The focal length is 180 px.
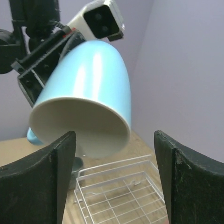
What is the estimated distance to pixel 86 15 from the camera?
0.238m

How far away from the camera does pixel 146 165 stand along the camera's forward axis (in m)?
0.758

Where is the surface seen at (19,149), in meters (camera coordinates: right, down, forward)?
(-0.350, 0.143, 0.698)

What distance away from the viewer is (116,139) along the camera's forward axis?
6.22 inches

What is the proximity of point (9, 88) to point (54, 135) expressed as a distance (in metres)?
0.604

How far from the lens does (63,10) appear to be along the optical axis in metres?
0.621

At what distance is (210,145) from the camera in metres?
0.615

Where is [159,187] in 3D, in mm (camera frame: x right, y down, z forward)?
(178, 280, 670)

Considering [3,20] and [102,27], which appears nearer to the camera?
[102,27]

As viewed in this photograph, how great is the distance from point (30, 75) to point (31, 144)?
0.578m

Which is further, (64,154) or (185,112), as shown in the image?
(185,112)

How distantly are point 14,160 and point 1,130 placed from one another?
152 mm

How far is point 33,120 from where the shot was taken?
140 millimetres

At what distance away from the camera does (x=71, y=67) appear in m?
0.153

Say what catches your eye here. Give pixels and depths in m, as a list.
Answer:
- mug [90,93]: 0.128 m

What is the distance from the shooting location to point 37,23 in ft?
0.889

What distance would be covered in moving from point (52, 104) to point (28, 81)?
0.099 meters

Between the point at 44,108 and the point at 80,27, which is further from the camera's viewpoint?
the point at 80,27
